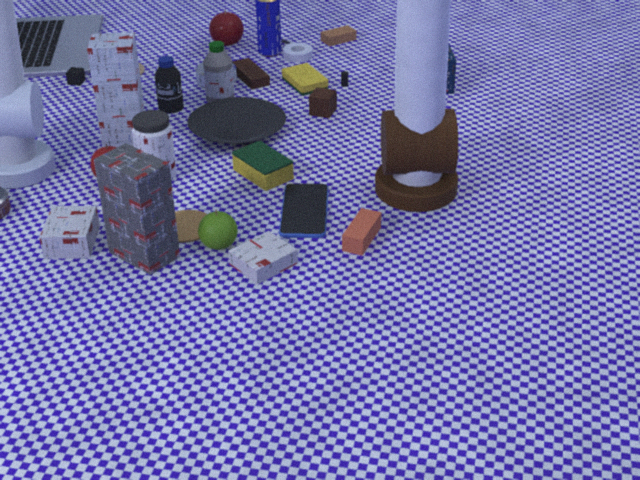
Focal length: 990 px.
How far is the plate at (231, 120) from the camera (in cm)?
192.9
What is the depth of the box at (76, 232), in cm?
157.3
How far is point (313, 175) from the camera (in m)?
1.776
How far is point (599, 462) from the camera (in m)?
1.205
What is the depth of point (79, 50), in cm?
221.5
